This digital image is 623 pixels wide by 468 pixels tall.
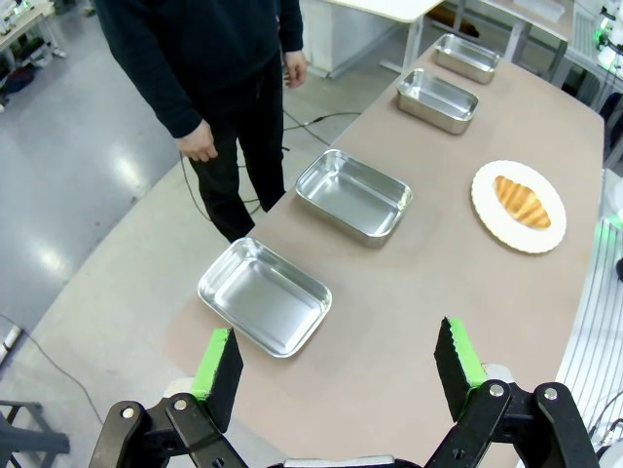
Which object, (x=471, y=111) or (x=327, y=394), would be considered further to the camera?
(x=471, y=111)

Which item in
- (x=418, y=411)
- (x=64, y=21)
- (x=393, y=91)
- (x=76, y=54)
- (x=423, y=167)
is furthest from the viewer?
(x=64, y=21)

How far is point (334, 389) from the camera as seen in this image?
0.489 metres

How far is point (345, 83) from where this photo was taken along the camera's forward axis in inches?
84.62

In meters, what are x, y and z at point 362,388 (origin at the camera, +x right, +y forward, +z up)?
(0.075, 0.488, -0.220)

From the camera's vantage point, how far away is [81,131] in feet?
6.961

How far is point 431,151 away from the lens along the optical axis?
711mm

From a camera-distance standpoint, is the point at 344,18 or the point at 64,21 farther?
the point at 64,21

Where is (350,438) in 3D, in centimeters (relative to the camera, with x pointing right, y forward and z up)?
(5.6, 45.2, -28.6)

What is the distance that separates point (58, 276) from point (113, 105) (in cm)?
136.3

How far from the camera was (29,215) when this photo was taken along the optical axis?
1.790 metres

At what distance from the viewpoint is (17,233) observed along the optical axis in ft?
5.671

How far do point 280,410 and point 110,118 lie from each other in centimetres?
245.4

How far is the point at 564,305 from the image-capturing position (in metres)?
0.529

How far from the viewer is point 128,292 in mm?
1551

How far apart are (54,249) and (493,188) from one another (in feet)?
6.973

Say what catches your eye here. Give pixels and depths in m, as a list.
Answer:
- container (265, 295): 0.563 m
- bread (522, 200): 0.601 m

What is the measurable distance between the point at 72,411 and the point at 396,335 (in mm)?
1579
